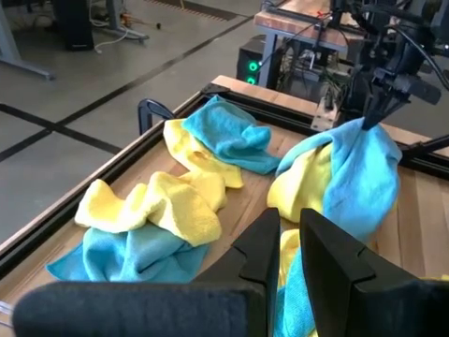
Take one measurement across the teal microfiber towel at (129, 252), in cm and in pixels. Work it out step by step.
Physical size ≈ 18.1 cm
Edge pixels: (70, 251), (205, 254)
Apparent size = sqrt((205 - 70)^2 + (254 - 251)^2) = 135 px
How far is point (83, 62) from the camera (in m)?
2.771
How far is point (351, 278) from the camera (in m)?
0.060
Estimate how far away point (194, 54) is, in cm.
330.4
